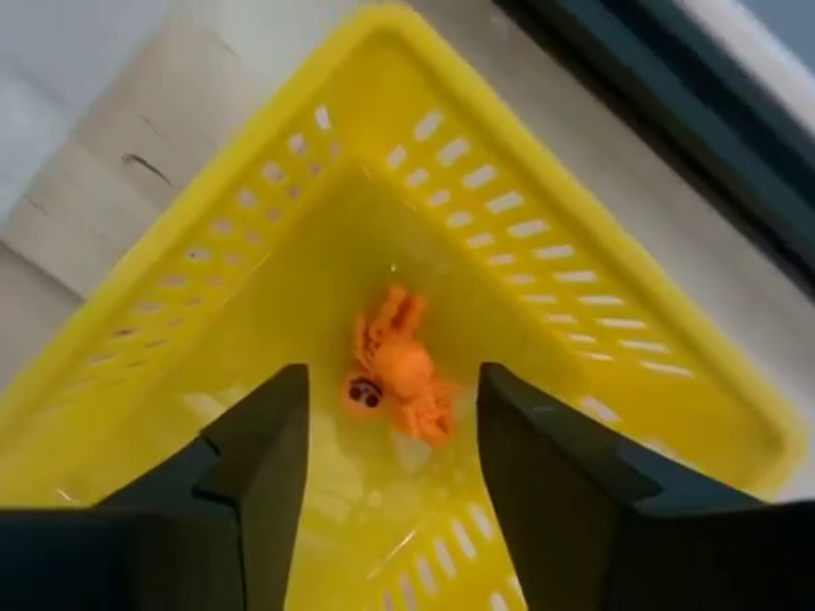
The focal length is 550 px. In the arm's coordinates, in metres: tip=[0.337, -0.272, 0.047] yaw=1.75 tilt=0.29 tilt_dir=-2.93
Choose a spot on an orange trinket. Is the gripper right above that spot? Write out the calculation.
Orange trinket: pixel (396, 375)
Spot straight below the gripper: (396, 371)
Offset right in the image ≈ 0.000 m
Offset up in the image ≈ -0.001 m
Image right, in the arm's axes = (cos(yaw), sin(yaw)) = (cos(1.75), sin(1.75)) = (-0.178, 0.984)
Image up, in the arm's axes = (-sin(yaw), cos(yaw)) = (-0.984, -0.178)
Move = offset right * image right + offset up * image up = 0.000 * (-0.178, 0.984) + (-0.001) * (-0.984, -0.178) = (0.001, 0.000) m
New position = tip + move = (0.337, -0.272) + (0.001, 0.000) = (0.338, -0.272) m
Length of the move = sqrt(0.001^2 + 0.000^2) = 0.001 m
Lined up (within 0.02 m)? 0.001 < 0.02, so yes
